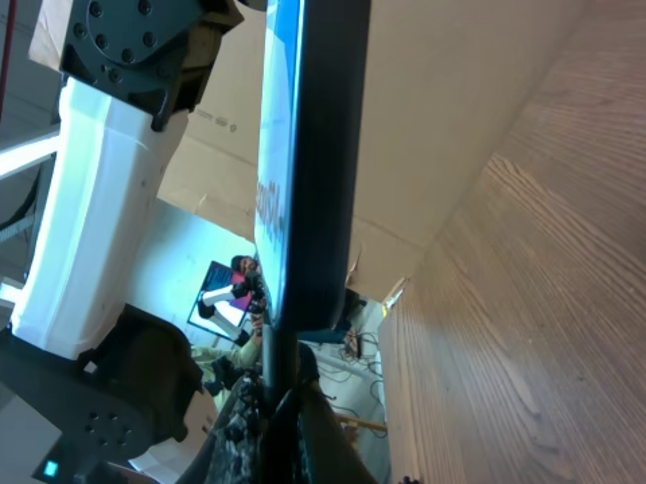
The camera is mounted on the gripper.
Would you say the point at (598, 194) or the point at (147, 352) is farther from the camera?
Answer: The point at (598, 194).
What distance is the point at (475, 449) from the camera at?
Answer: About 480 mm.
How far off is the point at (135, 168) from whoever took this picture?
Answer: Close to 234 mm.
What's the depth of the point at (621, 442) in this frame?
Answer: About 341 mm.
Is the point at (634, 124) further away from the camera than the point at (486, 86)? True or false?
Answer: False
